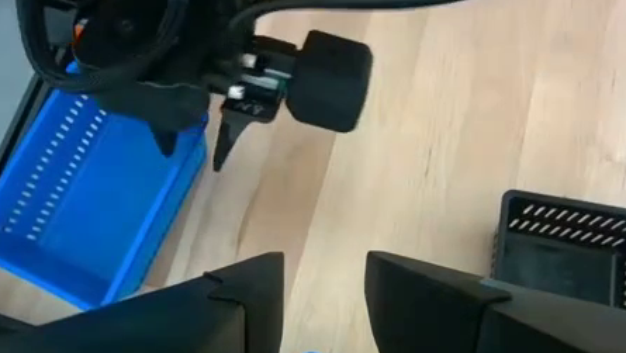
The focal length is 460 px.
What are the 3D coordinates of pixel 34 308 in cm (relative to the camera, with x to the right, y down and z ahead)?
(-21.0, 9.9, 32.4)

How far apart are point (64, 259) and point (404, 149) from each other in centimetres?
27.3

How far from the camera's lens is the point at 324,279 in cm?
32.4

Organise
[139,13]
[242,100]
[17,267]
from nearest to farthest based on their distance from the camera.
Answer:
[139,13]
[242,100]
[17,267]

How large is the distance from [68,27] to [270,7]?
3.89 inches

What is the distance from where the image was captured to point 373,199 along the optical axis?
342 mm

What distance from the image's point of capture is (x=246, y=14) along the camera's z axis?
0.602ft

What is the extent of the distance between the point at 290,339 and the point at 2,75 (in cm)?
127.0

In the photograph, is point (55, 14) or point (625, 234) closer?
point (55, 14)

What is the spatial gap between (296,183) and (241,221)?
50 millimetres

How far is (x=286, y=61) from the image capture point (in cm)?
23.7

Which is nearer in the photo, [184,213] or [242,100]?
[242,100]

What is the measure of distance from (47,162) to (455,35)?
1.105ft

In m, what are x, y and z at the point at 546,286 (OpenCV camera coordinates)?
(0.160, 0.076, 0.318)

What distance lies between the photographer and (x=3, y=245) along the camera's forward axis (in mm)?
313

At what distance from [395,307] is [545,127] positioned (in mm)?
316

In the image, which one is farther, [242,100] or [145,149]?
[145,149]

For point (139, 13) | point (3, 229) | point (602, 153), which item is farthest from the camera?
point (602, 153)

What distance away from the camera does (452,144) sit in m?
0.35

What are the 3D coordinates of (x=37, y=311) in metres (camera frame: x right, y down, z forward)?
(-0.207, 0.101, 0.323)

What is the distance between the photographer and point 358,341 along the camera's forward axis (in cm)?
31.0

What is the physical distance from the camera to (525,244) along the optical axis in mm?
327

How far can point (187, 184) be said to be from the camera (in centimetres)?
34.0
